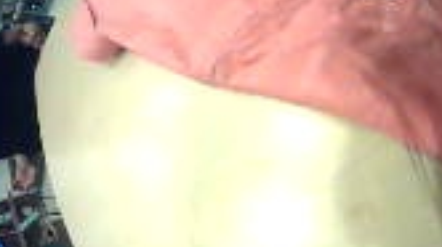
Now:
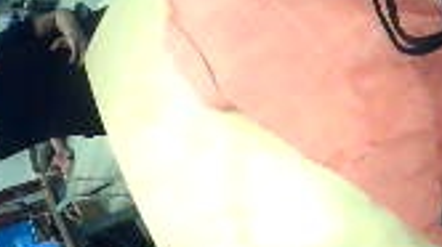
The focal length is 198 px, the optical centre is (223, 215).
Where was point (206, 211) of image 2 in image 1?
[111, 235]
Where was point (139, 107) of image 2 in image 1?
[60, 118]
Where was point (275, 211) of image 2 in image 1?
[172, 237]
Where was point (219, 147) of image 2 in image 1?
[112, 156]
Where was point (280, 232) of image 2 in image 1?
out of view
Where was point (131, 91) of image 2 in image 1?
[56, 102]
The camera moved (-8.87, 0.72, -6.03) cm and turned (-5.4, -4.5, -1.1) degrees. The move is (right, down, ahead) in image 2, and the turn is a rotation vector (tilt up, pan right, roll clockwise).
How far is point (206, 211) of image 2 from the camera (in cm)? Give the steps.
Same point in image 1: (111, 235)
Lens distortion: too large to triangulate
Depth ≈ 28.5 cm
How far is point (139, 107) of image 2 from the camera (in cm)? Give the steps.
Same point in image 1: (60, 118)
Lens distortion: too large to triangulate
Depth ≈ 29.6 cm
